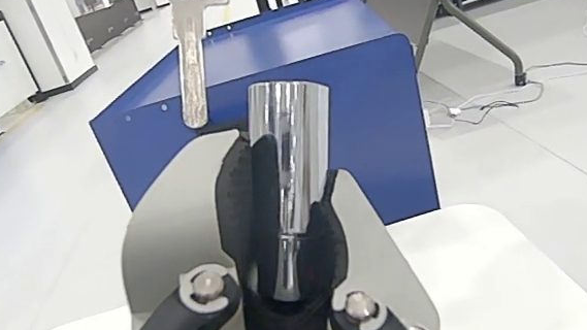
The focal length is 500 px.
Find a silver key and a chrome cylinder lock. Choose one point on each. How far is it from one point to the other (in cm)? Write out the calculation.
Silver key: pixel (192, 63), depth: about 15.1 cm
Chrome cylinder lock: pixel (288, 146), depth: about 11.8 cm
Offset in the image plane: about 4.1 cm
Depth offset = 15.1 - 11.8 = 3.3 cm
Distance = sqrt(offset in the image plane^2 + depth offset^2) = sqrt(4.1^2 + 3.3^2) = 5.3 cm
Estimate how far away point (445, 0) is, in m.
2.244
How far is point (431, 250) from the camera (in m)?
0.547
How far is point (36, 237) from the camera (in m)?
2.555
